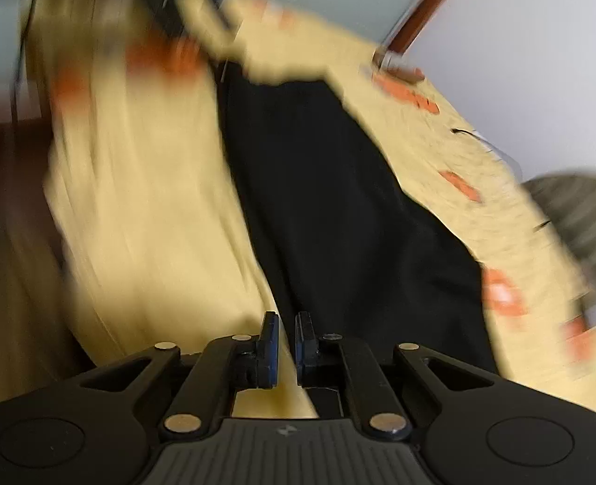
Q: Depth-wise, how much farther is point (303, 204) than point (180, 236)?
A: 0.064 m
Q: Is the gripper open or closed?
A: It is nearly closed, with just a narrow gap between the fingertips.
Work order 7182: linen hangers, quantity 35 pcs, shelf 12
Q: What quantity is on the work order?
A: 35 pcs
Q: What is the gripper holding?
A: It doesn't appear to be holding anything.
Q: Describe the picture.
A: A black gripper faces a dark piece of clothing or cloth laid on a yellow fabric with orange patterns, with a pale wall behind and some blur at the edges.
Q: Who's closer to the camera, the pants seen at (337, 206) or point (532, 302)?
A: the pants seen at (337, 206)
